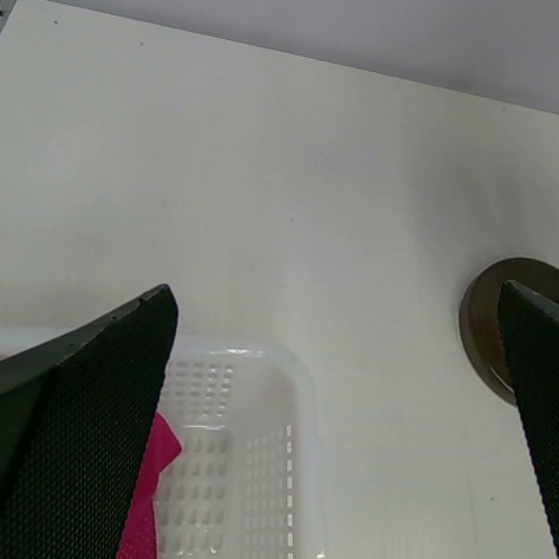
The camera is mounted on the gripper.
[INFO] the basket at x=236, y=497 L/R: Left
